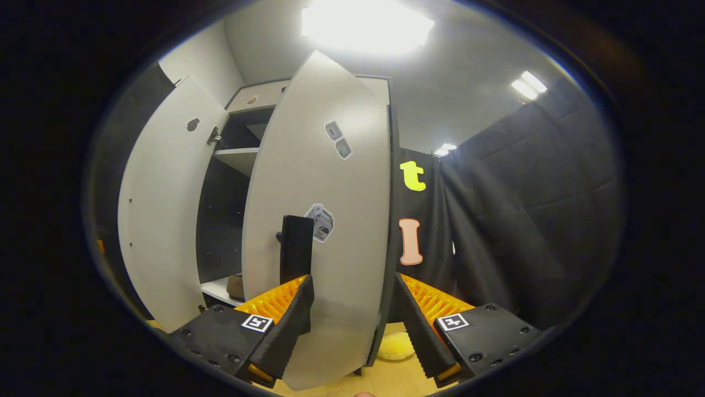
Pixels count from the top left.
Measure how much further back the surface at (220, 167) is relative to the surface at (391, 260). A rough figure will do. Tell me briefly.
The gap is 108 mm.

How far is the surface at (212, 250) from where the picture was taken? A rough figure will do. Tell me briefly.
About 397 mm.

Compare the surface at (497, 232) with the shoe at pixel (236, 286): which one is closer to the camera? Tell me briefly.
The shoe at pixel (236, 286), by the look of it.

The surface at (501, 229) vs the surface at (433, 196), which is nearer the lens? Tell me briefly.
The surface at (501, 229) is the nearer one.

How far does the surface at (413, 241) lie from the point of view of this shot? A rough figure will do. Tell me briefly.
It's about 1006 mm away.

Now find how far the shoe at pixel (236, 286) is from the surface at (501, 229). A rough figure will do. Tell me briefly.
I'd say 1064 mm.

